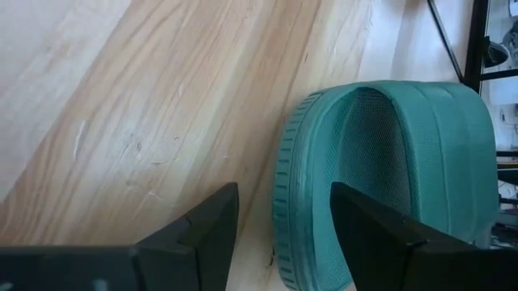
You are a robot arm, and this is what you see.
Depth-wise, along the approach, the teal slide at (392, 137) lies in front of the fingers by 34 millimetres.
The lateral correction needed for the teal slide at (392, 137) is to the right.
